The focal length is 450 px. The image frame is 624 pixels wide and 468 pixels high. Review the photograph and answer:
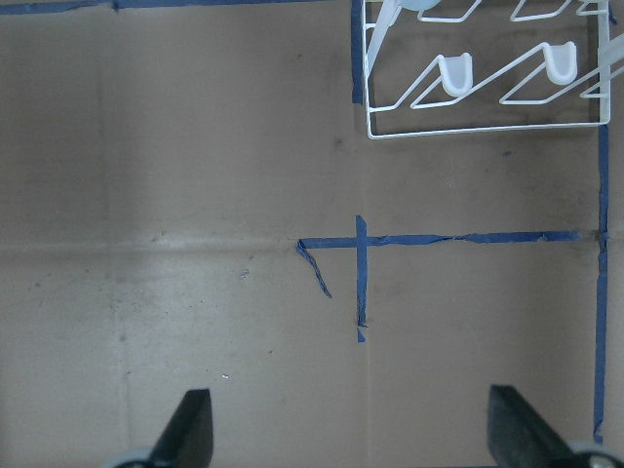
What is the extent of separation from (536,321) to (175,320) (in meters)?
0.365

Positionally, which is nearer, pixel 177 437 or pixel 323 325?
pixel 177 437

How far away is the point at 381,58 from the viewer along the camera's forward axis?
17.22 inches

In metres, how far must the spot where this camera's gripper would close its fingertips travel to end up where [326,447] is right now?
0.348

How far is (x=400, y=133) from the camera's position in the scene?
0.441 m

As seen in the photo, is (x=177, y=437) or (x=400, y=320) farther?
(x=400, y=320)

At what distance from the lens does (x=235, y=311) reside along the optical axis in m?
0.457

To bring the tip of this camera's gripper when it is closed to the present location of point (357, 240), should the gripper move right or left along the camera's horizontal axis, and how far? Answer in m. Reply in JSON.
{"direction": "right", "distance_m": 0.029}

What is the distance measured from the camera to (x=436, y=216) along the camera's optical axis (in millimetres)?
447

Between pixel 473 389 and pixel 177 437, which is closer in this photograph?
pixel 177 437

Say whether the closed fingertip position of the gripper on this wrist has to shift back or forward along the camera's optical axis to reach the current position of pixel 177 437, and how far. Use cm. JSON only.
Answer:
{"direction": "back", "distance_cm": 4.5}

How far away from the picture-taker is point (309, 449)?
1.533ft

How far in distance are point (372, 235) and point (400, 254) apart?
0.034 m

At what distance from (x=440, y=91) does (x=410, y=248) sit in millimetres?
155

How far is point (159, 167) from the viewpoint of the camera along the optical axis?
0.447 m

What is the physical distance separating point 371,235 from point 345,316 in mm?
86

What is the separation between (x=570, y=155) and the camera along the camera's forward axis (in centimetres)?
44.1

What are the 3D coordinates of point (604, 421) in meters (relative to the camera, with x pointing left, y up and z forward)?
(-0.295, -0.196, 0.461)

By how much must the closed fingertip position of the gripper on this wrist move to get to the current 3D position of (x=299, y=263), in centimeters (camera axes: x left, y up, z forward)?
(2.8, 2.7, 29.3)

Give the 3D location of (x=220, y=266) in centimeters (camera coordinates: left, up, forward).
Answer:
(9.7, -3.6, 45.4)

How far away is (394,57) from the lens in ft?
1.434

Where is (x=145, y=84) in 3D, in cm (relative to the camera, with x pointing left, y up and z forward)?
(16.8, 14.4, 44.2)

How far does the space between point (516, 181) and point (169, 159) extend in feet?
1.126

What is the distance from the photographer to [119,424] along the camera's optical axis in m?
0.468

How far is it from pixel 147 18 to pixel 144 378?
36.1cm
